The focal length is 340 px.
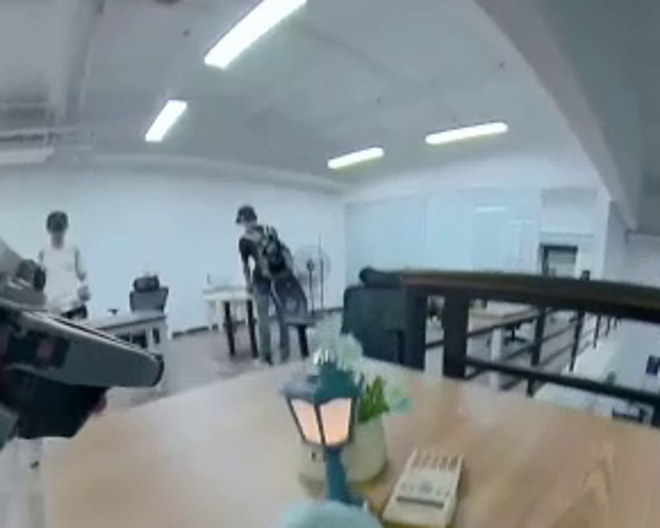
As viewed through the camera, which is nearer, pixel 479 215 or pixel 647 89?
pixel 647 89

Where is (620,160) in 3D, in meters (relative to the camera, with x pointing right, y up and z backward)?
(2.553, 1.205, -2.593)

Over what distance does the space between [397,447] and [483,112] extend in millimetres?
4573

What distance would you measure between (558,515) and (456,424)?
267mm

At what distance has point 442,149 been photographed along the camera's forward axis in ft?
16.165

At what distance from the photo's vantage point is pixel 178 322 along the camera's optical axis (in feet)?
16.945

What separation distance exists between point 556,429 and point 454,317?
1.481 ft

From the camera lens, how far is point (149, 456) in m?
0.491

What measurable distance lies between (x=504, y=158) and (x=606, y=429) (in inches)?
184.57

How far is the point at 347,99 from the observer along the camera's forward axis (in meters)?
4.456

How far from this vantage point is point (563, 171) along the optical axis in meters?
3.813

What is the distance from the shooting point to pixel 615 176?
272.7cm

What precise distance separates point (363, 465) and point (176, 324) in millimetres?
5304

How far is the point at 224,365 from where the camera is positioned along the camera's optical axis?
3.756m

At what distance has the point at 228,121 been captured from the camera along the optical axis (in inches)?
199.30

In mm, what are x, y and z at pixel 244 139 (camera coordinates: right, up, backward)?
(-1303, 1862, -5566)

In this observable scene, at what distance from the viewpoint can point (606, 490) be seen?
0.262m

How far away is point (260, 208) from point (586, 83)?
485.7 cm

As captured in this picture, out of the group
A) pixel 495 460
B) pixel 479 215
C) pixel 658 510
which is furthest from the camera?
pixel 479 215

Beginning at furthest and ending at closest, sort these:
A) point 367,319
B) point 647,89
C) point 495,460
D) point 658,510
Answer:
point 647,89 → point 367,319 → point 495,460 → point 658,510

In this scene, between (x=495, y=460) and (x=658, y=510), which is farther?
(x=495, y=460)

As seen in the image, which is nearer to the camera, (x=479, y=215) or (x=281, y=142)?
(x=479, y=215)

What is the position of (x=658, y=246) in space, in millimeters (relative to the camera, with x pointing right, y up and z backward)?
(5093, 722, -4049)
